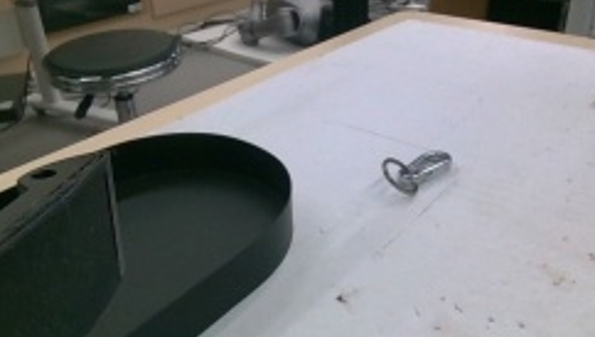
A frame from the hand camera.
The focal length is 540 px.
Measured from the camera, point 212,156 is 0.382 metres away.
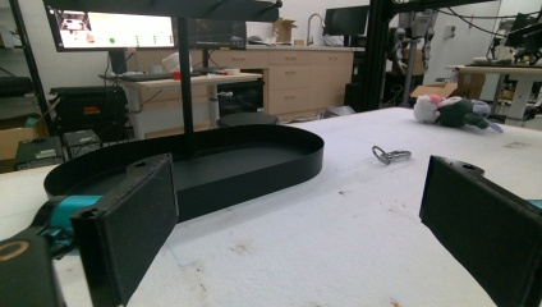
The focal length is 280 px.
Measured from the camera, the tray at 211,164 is 0.354 metres away.
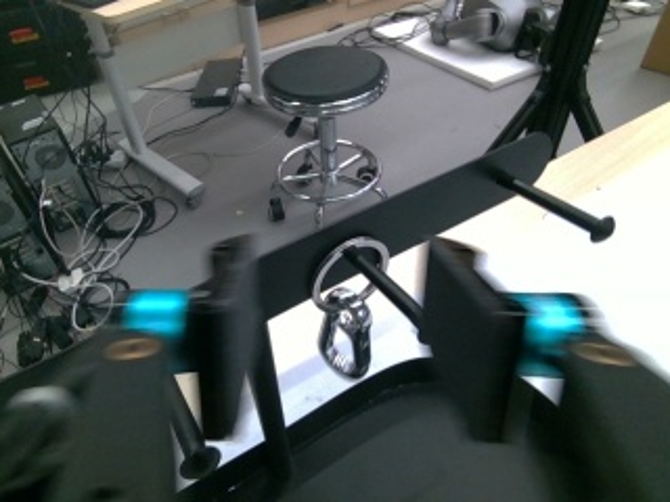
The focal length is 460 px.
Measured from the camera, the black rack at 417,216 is 0.156 metres away.
